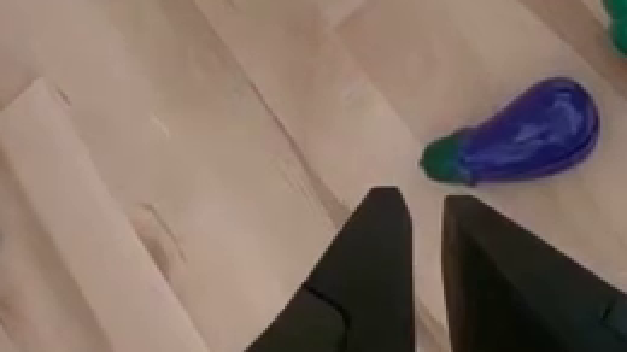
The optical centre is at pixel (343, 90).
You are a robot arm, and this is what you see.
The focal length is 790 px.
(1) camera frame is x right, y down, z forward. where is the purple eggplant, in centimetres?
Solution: 7.1, 1.4, 30.9
